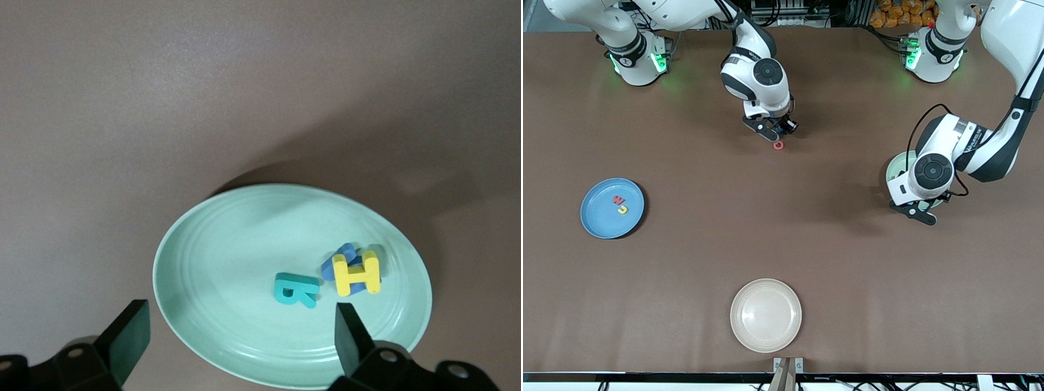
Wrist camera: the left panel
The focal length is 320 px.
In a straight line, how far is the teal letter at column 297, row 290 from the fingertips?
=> About 0.082 m
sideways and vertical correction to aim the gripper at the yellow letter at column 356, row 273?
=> 0.074 m to the right, 0.008 m up
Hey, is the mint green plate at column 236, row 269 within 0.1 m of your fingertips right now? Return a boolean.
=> True
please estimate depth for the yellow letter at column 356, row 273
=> About 0.212 m
